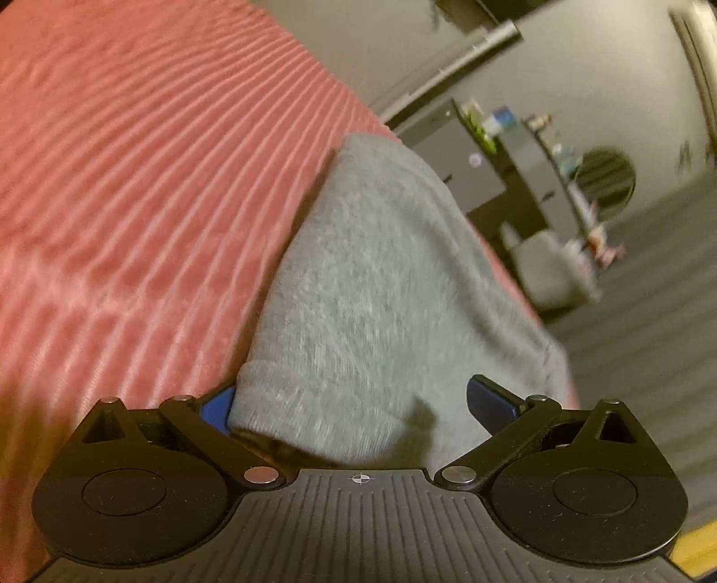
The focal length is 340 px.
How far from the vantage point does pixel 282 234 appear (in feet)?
0.574

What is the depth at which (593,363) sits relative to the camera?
133.1 cm

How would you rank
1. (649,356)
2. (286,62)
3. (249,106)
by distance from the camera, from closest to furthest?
(249,106), (286,62), (649,356)

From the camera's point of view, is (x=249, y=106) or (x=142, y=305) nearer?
(x=142, y=305)

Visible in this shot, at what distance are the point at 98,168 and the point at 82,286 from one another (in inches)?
2.17

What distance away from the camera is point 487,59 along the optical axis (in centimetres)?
107.2

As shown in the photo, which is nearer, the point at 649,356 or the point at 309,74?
the point at 309,74

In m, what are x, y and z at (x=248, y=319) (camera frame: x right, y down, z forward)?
(-0.051, 0.008, 0.138)

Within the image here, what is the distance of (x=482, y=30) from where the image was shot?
1.143 m

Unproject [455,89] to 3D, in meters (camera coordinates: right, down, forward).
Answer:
(0.432, -1.023, 1.346)

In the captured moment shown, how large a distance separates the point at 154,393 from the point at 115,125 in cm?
12.6

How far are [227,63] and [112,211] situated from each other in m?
0.179

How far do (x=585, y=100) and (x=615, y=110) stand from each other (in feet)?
0.692

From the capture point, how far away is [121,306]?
0.309 ft

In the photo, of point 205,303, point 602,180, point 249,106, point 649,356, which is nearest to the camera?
point 205,303

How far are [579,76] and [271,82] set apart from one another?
68.87 inches

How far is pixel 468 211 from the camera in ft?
4.686

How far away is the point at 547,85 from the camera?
1.229 meters

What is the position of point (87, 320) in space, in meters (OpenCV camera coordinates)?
(-0.091, 0.007, 0.082)

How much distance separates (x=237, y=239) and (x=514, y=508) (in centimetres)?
14.9

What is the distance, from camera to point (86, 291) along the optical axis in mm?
84

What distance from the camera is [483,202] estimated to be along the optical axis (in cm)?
138.5

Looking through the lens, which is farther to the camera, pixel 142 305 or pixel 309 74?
pixel 309 74
